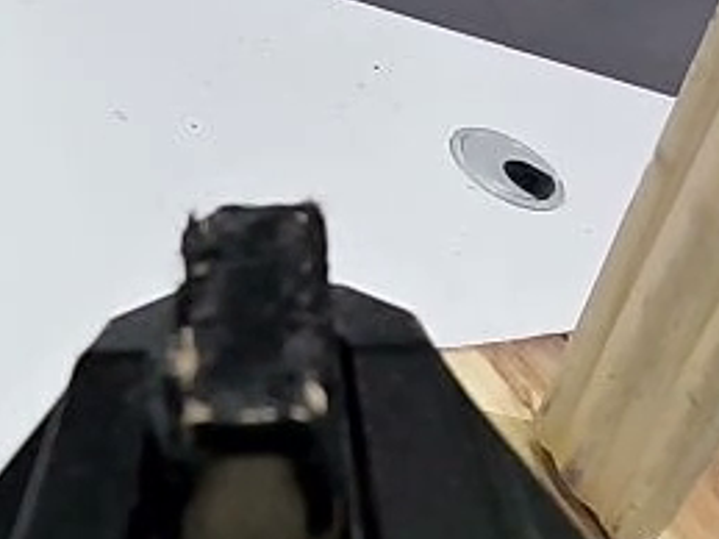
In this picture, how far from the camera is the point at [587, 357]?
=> ~21.1 cm
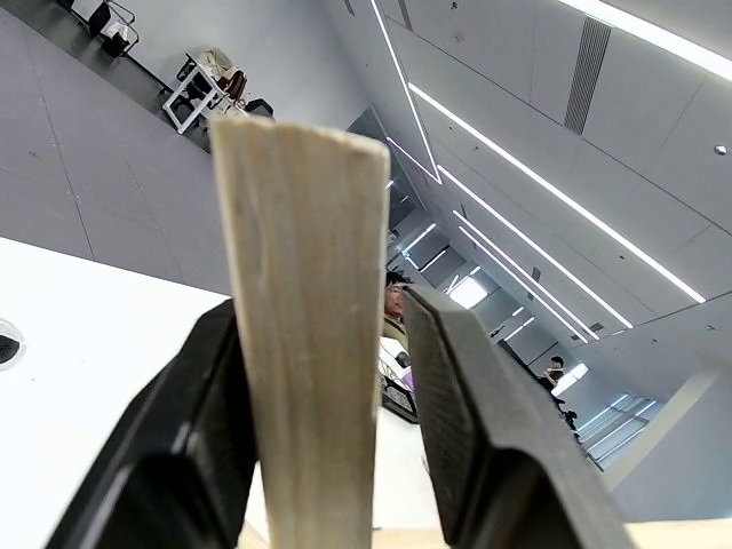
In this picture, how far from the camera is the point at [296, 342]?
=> ~6.2 cm
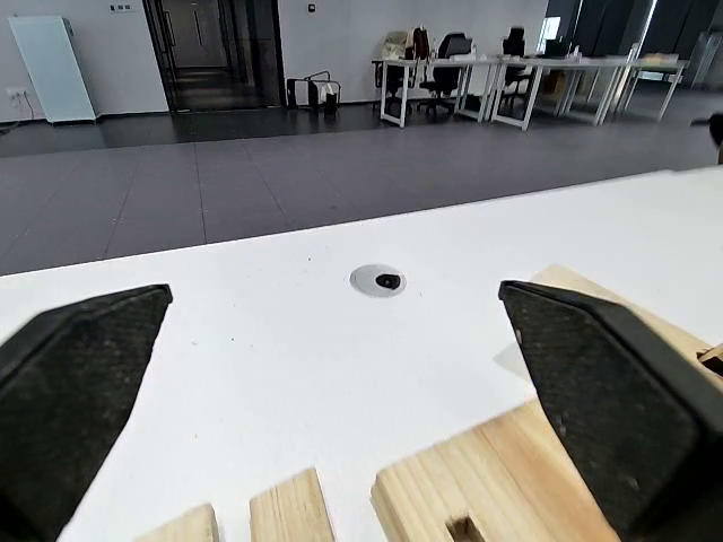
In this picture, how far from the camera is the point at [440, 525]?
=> ~16.2 cm
